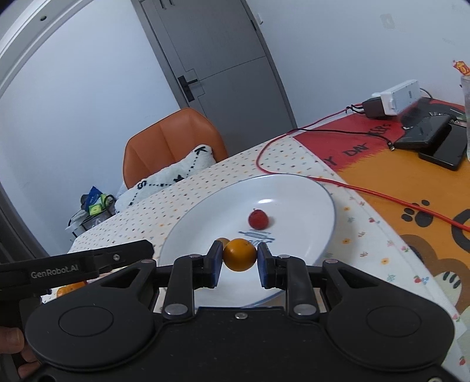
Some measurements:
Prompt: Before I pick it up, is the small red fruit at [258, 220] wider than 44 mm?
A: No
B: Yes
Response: A

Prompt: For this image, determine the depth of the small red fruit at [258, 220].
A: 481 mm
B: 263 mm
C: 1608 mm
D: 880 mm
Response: B

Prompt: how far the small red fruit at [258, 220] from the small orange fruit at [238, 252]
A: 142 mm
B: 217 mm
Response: A

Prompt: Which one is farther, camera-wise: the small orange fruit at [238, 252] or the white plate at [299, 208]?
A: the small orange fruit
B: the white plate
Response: B

